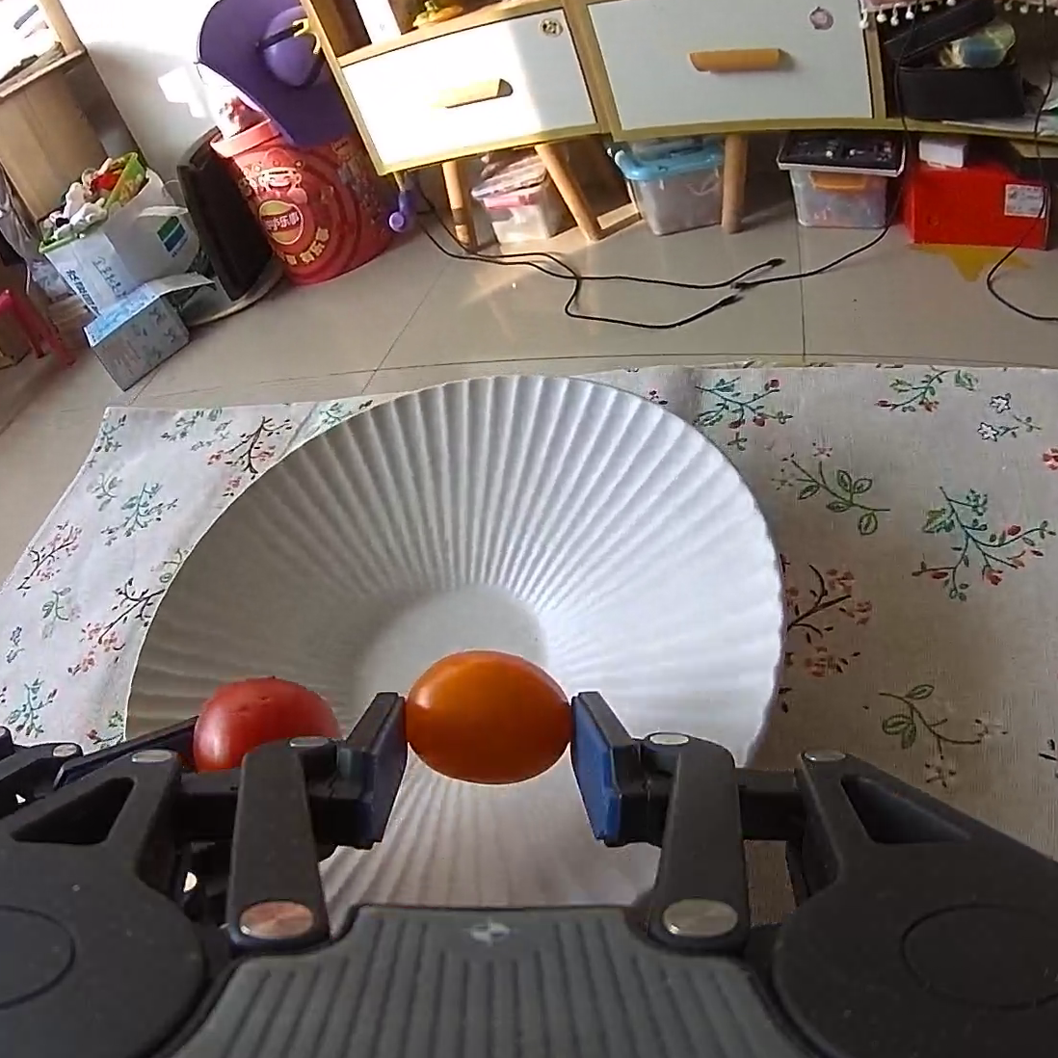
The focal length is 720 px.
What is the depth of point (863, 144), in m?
0.78
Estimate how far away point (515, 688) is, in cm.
13.4
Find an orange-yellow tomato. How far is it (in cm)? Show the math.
Location: (489, 717)
Endpoints: (489, 651), (489, 783)
Apparent size = 783 - 651 = 132 px
Physical size ≈ 2.6 cm
Distance from the camera = focal length * physical size / apparent size = 720 * 2.6 / 132 = 14.2 cm
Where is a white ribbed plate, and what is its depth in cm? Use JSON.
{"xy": [553, 521], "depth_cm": 24.0}
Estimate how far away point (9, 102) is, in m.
1.13
